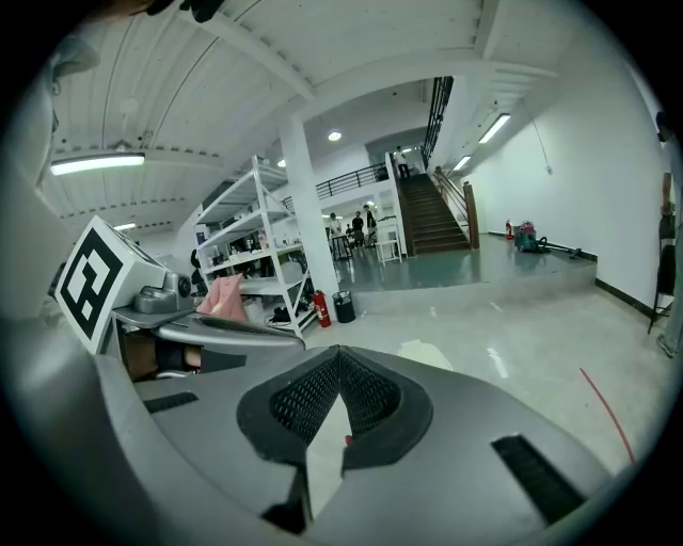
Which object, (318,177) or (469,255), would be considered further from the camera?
(318,177)

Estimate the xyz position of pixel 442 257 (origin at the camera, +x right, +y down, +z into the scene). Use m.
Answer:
(1.802, -0.224, 2.616)

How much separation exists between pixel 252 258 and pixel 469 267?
267.3cm

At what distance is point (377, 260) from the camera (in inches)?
136.45

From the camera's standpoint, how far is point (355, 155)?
6.483 metres

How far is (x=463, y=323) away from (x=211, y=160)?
13.001 ft

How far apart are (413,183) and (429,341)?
608.7 cm

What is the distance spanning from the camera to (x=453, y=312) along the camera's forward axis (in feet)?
4.782

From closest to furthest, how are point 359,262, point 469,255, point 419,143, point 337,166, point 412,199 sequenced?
1. point 469,255
2. point 359,262
3. point 412,199
4. point 419,143
5. point 337,166

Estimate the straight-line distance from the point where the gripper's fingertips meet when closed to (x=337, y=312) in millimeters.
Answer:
1814

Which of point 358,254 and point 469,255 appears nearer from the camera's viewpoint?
point 469,255

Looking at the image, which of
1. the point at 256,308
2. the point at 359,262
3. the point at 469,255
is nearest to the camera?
the point at 256,308

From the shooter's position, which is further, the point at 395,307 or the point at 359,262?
the point at 359,262

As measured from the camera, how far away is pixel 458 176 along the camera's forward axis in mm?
4532

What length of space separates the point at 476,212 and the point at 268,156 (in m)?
6.809

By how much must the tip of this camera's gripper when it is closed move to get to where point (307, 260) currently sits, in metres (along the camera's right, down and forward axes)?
(-0.389, -0.161, 1.739)

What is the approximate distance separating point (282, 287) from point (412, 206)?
445.1 centimetres

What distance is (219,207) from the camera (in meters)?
1.773

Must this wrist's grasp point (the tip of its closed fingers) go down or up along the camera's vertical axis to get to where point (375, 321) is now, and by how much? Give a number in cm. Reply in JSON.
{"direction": "down", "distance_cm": 51.7}

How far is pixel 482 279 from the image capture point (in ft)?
4.587

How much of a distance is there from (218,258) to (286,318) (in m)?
1.888

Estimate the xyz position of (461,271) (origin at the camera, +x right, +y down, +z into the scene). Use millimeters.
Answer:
(1518, 18, 1772)

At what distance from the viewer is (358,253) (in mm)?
5189

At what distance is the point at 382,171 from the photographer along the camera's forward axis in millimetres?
6432

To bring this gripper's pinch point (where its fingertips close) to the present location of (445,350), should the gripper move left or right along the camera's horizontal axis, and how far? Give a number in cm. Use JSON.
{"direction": "right", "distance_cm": 80.6}

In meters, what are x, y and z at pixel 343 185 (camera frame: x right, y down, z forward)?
(0.055, -3.960, 6.985)

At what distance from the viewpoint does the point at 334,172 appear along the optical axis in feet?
23.053
